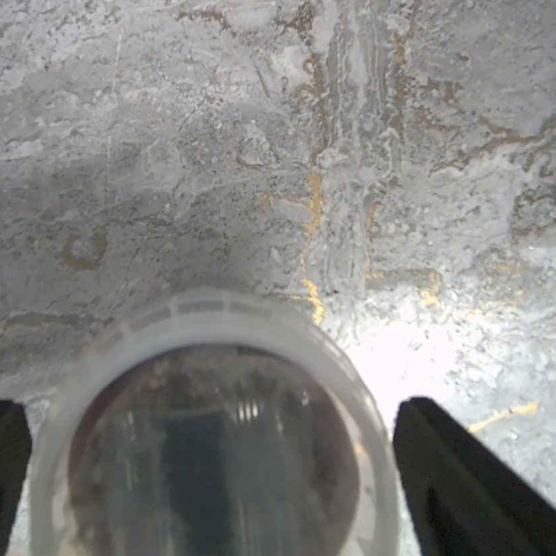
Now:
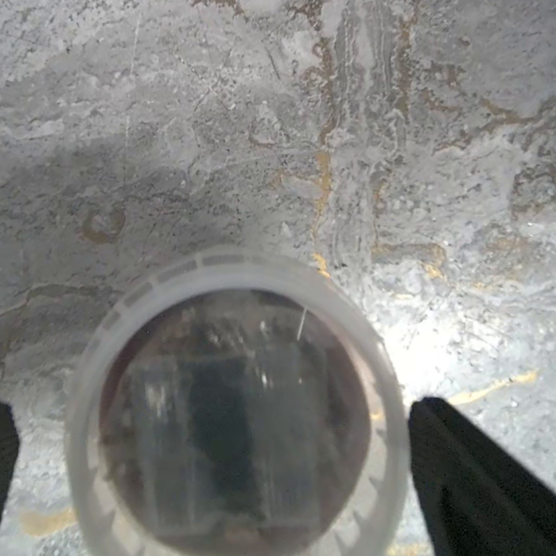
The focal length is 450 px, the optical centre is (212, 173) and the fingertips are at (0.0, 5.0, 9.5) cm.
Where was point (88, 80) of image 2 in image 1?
[68, 98]
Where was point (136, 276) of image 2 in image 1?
[115, 312]
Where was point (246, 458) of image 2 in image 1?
[223, 521]
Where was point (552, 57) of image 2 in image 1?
[555, 73]
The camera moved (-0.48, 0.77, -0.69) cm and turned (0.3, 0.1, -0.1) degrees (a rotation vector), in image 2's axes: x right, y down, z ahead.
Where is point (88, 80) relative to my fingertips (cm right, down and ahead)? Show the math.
Match in image 1: (68, 98)
Lens distortion: small
Without the rotation = (68, 98) rotated by (-0.3, -0.1, 0.1) degrees = (67, 100)
Parallax in x = 67 - 88 = -21 px
Pixels from centre = 67 - 212 = -145 px
Depth = (focal length × move right - pixels from centre × move ahead) / parallax = (450 × (-0.48) - (-145) × (-0.69)) / (-21) = (-216 - 100.05) / (-21) = -316.05 / (-21) = 15.1 cm
Right of the camera ≈ -4.1 cm
Down from the camera ≈ -2.9 cm
From the fingertips = (right, down, depth) - fingertips = (-4.1, -2.9, 15.1) - (0.0, 5.0, 9.5) = (-4.1, -7.9, 5.6) cm
Would the fingertips close on that exact spot? no
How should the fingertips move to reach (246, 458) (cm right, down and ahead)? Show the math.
Match in image 1: (223, 521)
Lens distortion: small
Without the rotation = (223, 521) rotated by (-0.3, -0.1, 0.1) degrees = (222, 525)
Parallax in y = 525 - 458 = 67 px
Pixels from centre = 525 - 173 = 352 px
Depth = (focal length × move down - pixels from centre × move ahead) / parallax = (450 × 0.77 - 352 × (-0.69)) / 67 = (346.5 - (-242.88)) / 67 = 589.38 / 67 = 8.8 cm
Right of the camera ≈ 0.7 cm
Down from the camera ≈ 5.2 cm
From the fingertips = (right, down, depth) - fingertips = (0.7, 5.2, 8.8) - (0.0, 5.0, 9.5) = (0.7, 0.2, -0.7) cm
Would the fingertips close on that exact spot? yes
